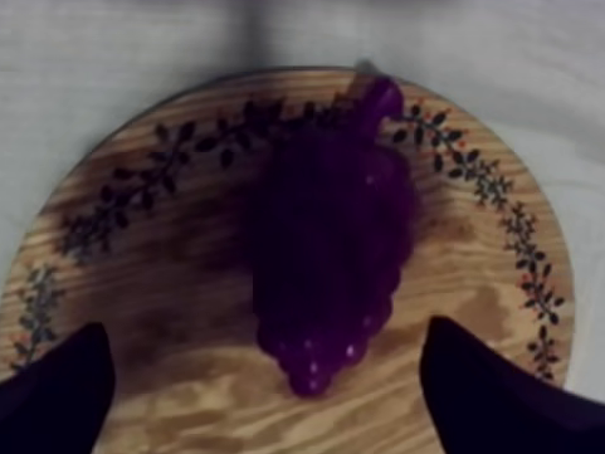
- What's the distance from my viewpoint to the point at (372, 149)? Measure in m.
- 0.167m
- Give an estimate of the distance between the point at (371, 283) and the point at (42, 185). Measure in m.
- 0.139m
- what depth is the point at (101, 22) at
Measure in m.
- 0.174m
- Which object has the greater depth, the point at (406, 389) or the point at (362, 282)?
- The point at (406, 389)
